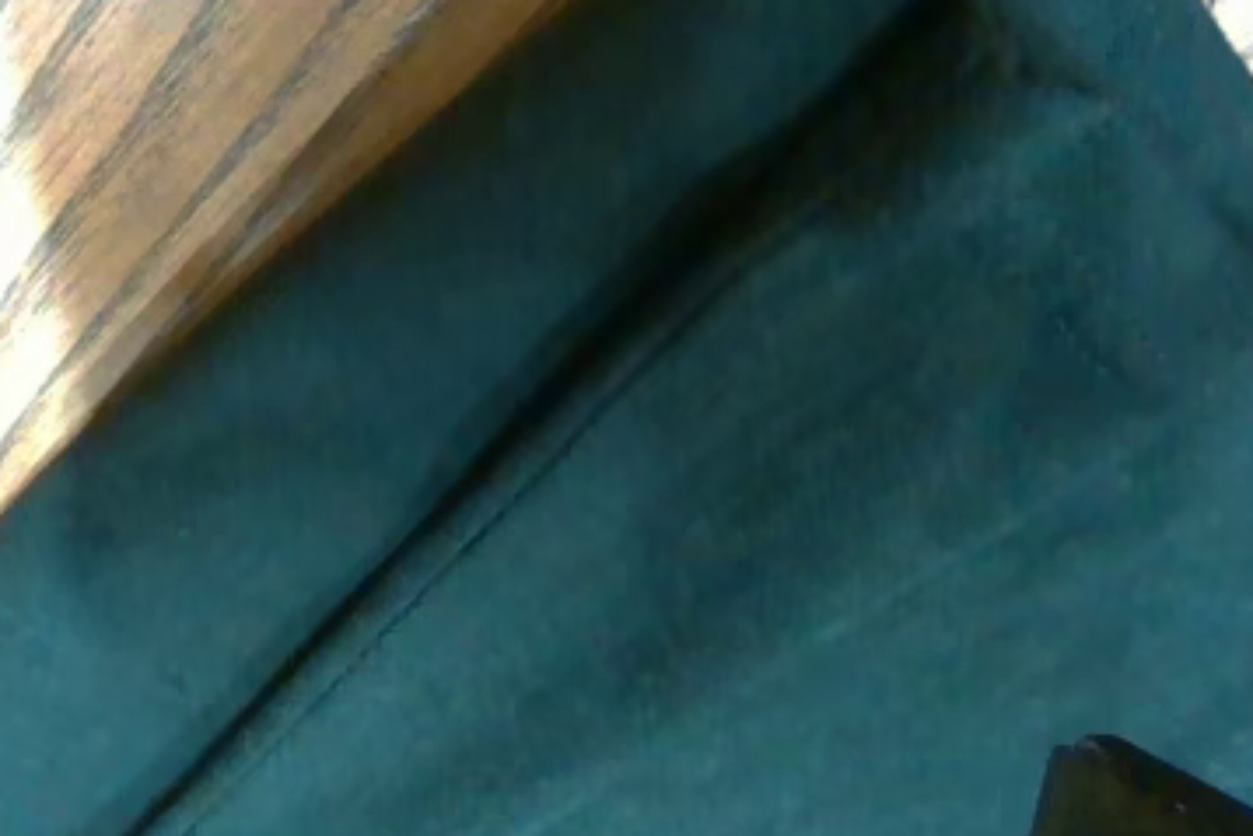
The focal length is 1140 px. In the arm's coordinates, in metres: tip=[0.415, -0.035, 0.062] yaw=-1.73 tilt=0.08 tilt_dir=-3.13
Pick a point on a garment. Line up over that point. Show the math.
Garment: at (845, 421)
Going straight down, the gripper lands at: (499, 390)
Gap right in the image ≈ 0.047 m
Gap up in the image ≈ -0.005 m
Image right, in the arm's axes = (cos(yaw), sin(yaw)) = (cos(-1.73), sin(-1.73)) = (-0.159, -0.987)
Image up, in the arm's axes = (-sin(yaw), cos(yaw)) = (0.987, -0.159)
Move = gap right × image right + gap up × image up = 0.047 × (-0.159, -0.987) + (-0.005) × (0.987, -0.159) = (-0.012, -0.046) m
Goal = tip + move = (0.415, -0.035) + (-0.012, -0.046) = (0.403, -0.081) m
Length of the move = √((-0.012)² + (-0.046)²) = 0.048 m
Lined up before moving (within 0.02 m)? 0.048 ≥ 0.02, so no
